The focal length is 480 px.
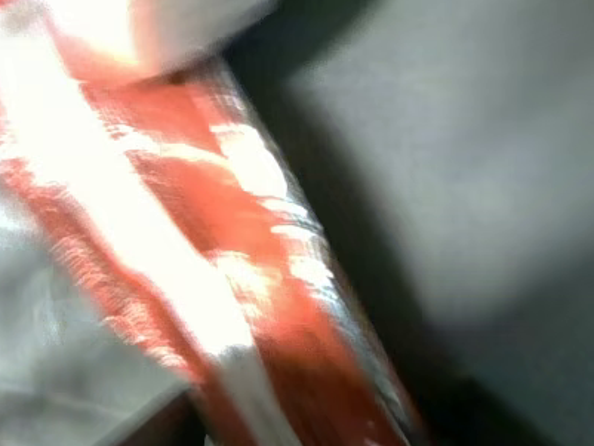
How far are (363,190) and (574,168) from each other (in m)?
0.04

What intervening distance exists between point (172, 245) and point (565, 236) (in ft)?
0.24

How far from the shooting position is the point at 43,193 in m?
0.09

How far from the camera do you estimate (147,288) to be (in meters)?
0.08

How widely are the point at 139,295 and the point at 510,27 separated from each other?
0.08m

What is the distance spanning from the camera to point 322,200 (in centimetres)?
9.5

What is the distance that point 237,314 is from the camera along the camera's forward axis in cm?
8.0

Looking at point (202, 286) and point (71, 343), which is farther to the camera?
point (71, 343)

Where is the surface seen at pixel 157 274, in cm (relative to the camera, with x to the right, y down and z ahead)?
(-2.3, 0.9, 8.2)

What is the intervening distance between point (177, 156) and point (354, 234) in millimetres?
36

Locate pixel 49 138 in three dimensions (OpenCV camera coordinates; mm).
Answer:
(-43, -15, 87)

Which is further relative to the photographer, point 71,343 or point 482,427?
point 71,343

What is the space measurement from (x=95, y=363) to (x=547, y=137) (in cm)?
10.0

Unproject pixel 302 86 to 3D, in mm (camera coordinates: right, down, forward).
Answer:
(1, -26, 93)

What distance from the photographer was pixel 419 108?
89 millimetres

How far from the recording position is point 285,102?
0.09 meters

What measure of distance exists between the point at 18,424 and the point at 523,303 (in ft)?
0.36

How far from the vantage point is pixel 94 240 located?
0.09m

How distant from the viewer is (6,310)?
0.10 meters

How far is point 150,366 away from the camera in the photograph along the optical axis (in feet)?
0.32
